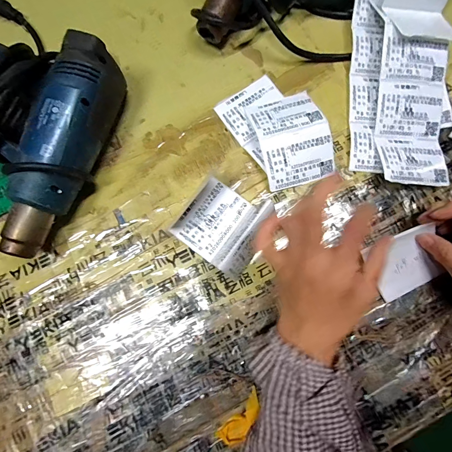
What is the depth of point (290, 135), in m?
0.329
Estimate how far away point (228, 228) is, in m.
0.276
